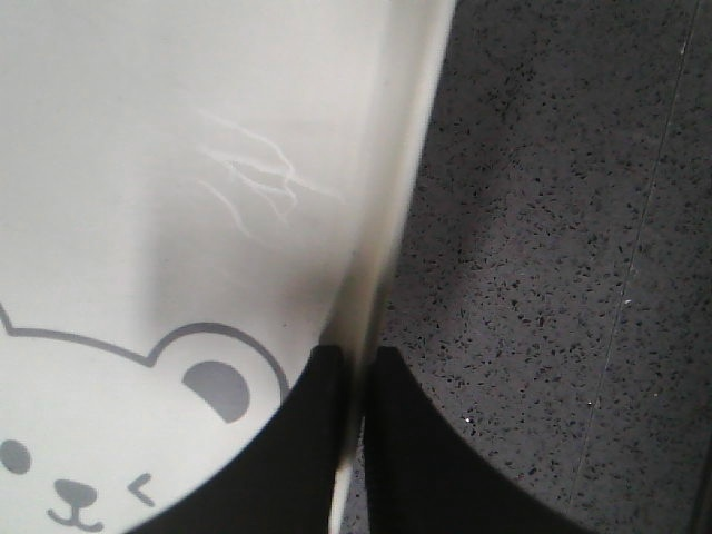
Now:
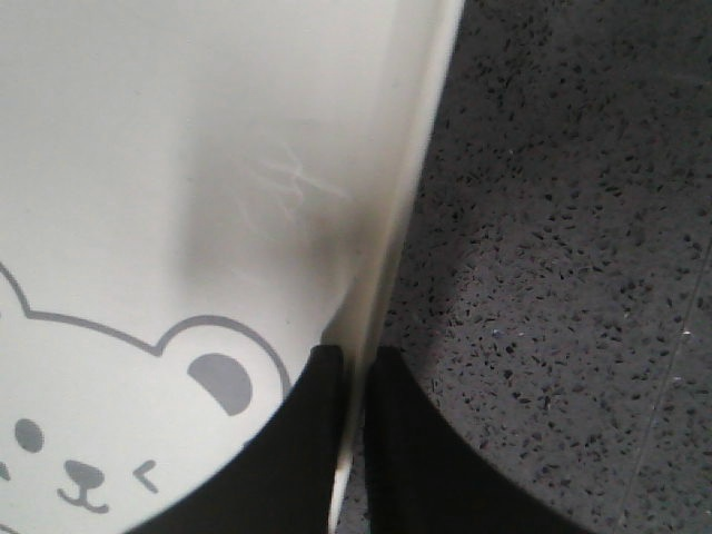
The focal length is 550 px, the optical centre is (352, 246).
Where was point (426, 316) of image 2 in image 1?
[456, 264]
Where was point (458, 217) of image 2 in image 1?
[477, 194]
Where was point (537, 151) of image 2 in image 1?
[529, 149]
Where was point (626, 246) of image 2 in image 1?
[590, 211]
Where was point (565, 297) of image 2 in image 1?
[551, 247]
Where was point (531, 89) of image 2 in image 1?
[523, 109]
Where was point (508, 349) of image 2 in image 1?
[514, 285]
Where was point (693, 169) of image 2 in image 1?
[630, 160]
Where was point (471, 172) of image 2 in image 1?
[485, 163]
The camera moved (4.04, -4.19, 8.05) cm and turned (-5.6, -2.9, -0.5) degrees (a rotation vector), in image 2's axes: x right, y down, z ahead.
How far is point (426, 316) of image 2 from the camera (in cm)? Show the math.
Match in image 1: (456, 264)
Lens distortion: small
Without the rotation = (456, 264) rotated by (5.6, 2.9, 0.5) degrees = (485, 211)
Parallax in y = 211 − 316 = -105 px
Pixels from centre = 211 − 246 = -35 px
Depth = (focal length × move down − pixels from centre × move ahead) ÷ parallax = (550 × (-4.19) − (-35) × 8.05) ÷ (-105) = (-2304.5 − (-281.75)) ÷ (-105) = -2022.75 ÷ (-105) = 19.3 cm
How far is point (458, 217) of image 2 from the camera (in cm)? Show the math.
Match in image 1: (477, 194)
Lens distortion: small
Without the rotation = (477, 194) rotated by (5.6, 2.9, 0.5) degrees = (509, 139)
Parallax in y = 139 − 217 = -78 px
Pixels from centre = 139 − 246 = -107 px
Depth = (focal length × move down − pixels from centre × move ahead) ÷ parallax = (550 × (-4.19) − (-107) × 8.05) ÷ (-78) = (-2304.5 − (-861.35)) ÷ (-78) = -1443.15 ÷ (-78) = 18.5 cm
